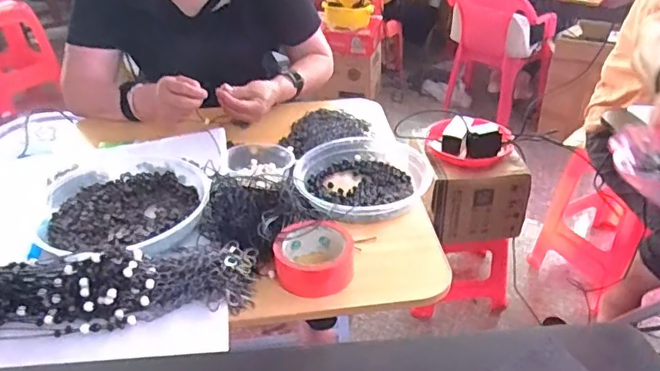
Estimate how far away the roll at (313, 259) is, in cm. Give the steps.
Opposite edges: (273, 259), (353, 259)
Real size ≈ 10.2 cm
Size in pixels = 353 − 273 = 80 px
Focal length ≈ 540 px
Distance = focal length × real size / size in pixels = 540 × 10.2 / 80 = 68.8 cm
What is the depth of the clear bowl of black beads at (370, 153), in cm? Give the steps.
Opposite edges: (292, 178), (434, 178)
Real size ≈ 22.4 cm
Size in pixels = 434 − 292 = 142 px
Distance = focal length × real size / size in pixels = 540 × 22.4 / 142 = 85.2 cm
